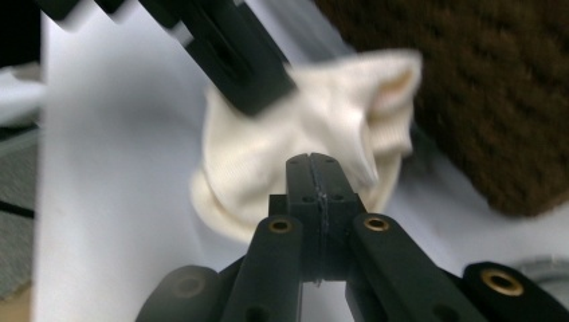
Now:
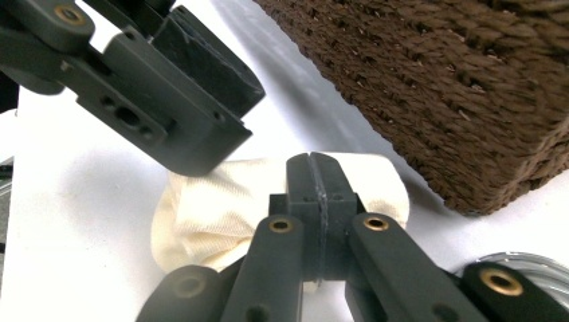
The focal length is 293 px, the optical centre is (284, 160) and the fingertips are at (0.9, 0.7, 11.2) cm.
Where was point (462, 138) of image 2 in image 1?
[526, 139]
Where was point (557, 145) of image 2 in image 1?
out of view
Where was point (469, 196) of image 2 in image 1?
[520, 198]
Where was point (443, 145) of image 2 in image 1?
[501, 145]
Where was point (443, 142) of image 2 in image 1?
[502, 142]
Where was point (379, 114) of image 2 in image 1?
[428, 108]
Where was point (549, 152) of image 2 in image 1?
out of view
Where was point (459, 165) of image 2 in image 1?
[515, 167]
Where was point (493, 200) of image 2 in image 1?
[548, 203]
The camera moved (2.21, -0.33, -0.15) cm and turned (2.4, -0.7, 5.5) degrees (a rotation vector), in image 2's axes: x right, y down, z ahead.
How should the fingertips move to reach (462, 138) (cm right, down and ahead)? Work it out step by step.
Match in image 1: (526, 139)
Lens distortion: small
With the camera's turn undone = (526, 139) rotated by (-2.4, 0.7, -5.5) degrees = (529, 128)
Parallax in x = 529 − 462 = 67 px
Pixels from centre = 529 − 284 = 245 px
Depth = (focal length × move right − pixels from centre × move ahead) / parallax = (293 × 2.21 − 245 × (-0.15)) / 67 = (647.53 − (-36.75)) / 67 = 684.28 / 67 = 10.2 cm
Right of the camera = (x − centre x) × depth / focal length = (462 − 284) × 10.2 / 293 = 6.2 cm
Down from the camera = (y − centre y) × depth / focal length = (138 − 160) × 10.2 / 293 = -0.8 cm
Offset = (right, down, depth) − fingertips = (6.2, -0.8, 10.2) − (0.9, 0.7, 11.2) = (5.3, -1.5, -1.0) cm
Is that point where the fingertips would close? no
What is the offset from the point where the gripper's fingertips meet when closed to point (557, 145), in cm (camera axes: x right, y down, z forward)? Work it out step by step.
Match in image 1: out of view, so can't triangulate
Estimated depth ≈ 9.5 cm
Right of the camera ≈ 9.0 cm
Down from the camera ≈ -0.5 cm
Offset = (right, down, depth) − fingertips = (9.0, -0.5, 9.5) − (0.9, 0.7, 11.2) = (8.1, -1.2, -1.7) cm
Is that point where the fingertips would close? no
